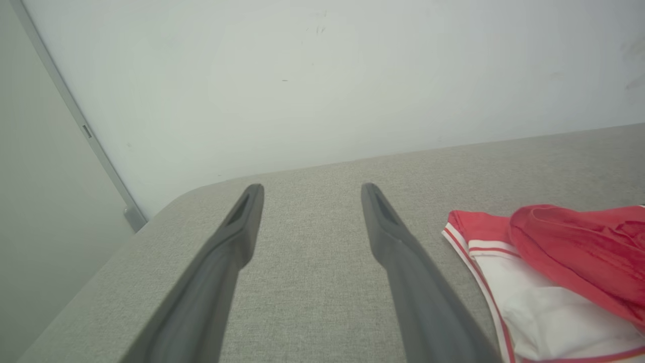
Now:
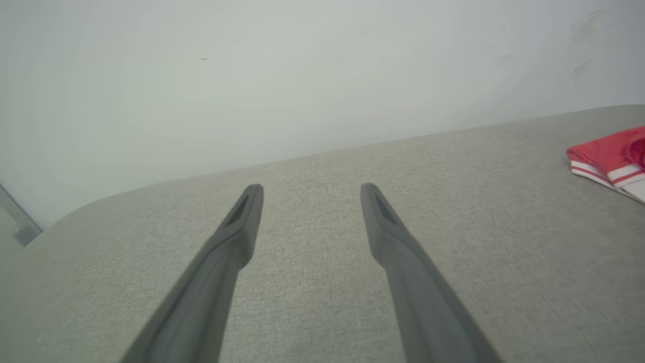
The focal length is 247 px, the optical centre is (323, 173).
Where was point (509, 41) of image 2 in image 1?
[555, 60]
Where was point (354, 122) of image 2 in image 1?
[405, 132]
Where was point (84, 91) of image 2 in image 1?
[191, 102]
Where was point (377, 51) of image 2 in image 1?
[428, 71]
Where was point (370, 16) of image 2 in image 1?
[423, 42]
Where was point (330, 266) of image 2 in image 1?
hidden
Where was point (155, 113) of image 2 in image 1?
[243, 121]
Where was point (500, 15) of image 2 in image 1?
[546, 37]
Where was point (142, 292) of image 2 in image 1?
[263, 239]
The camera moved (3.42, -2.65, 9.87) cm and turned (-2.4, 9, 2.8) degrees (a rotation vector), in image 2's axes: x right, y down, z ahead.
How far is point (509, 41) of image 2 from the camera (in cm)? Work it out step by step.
Same point in image 1: (555, 60)
Lens distortion: too large to triangulate
Estimated depth ~ 52.4 cm
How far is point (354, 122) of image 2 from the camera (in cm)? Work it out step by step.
Same point in image 1: (405, 132)
Lens distortion: small
Corrected for the turn = (405, 132) rotated by (2.4, -9, -2.8) degrees = (362, 120)
Disparity in x = 362 - 354 = 8 px, too small to triangulate
Estimated depth ~ 57.3 cm
